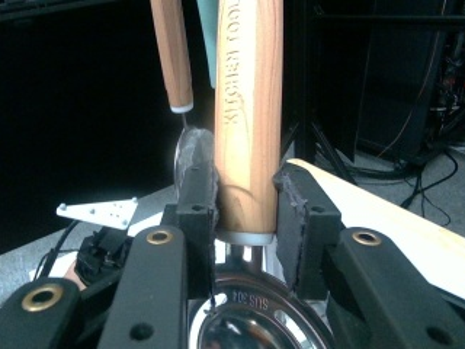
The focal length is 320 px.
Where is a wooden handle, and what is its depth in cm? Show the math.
Pixel: (173, 82)
Endpoints: (161, 57), (186, 53)
Apparent span = √((186 − 161)² + (57 − 53)²) = 25 px
Actual span ≈ 1.7 cm
Depth = focal length × actual span / apparent span = 320 × 1.7 / 25 = 21.8 cm
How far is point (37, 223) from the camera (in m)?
1.242
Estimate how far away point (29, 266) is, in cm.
132.7
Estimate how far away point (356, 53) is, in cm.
130.4
